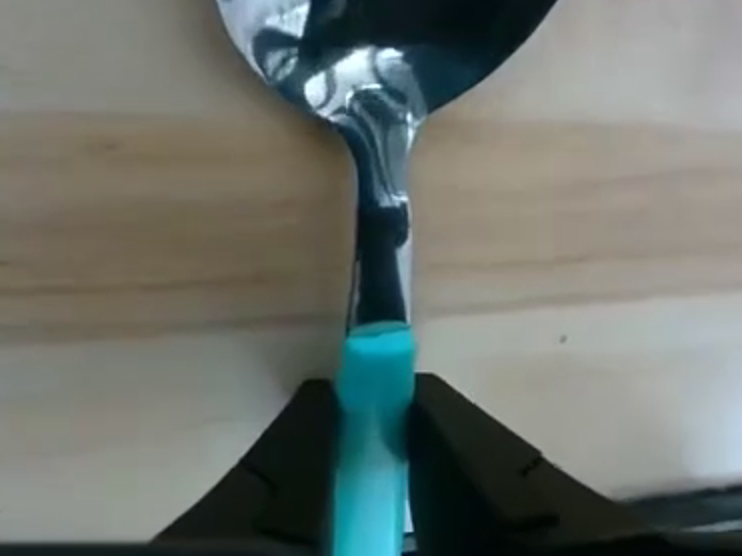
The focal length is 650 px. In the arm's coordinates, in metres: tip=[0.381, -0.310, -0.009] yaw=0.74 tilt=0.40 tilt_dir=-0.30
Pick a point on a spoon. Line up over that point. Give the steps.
Spoon: pixel (375, 13)
Going straight down, the gripper lands at: (356, 384)
Error right in the image: about -0.001 m
Error up in the image: about 0.062 m
Image right, in the arm's axes = (cos(yaw), sin(yaw)) = (cos(0.74), sin(0.74)) = (0.738, 0.674)
Image up, in the arm's axes = (-sin(yaw), cos(yaw)) = (-0.674, 0.738)
Move = error right * image right + error up * image up = -0.001 * (0.738, 0.674) + 0.062 * (-0.674, 0.738) = (-0.043, 0.045) m
Target = tip + move = (0.381, -0.310) + (-0.043, 0.045) = (0.338, -0.265) m
Distance to move = sqrt((-0.043)^2 + 0.045^2) = 0.062 m
Lined up before the move (within 0.02 m)? 0.062 >= 0.02, so no
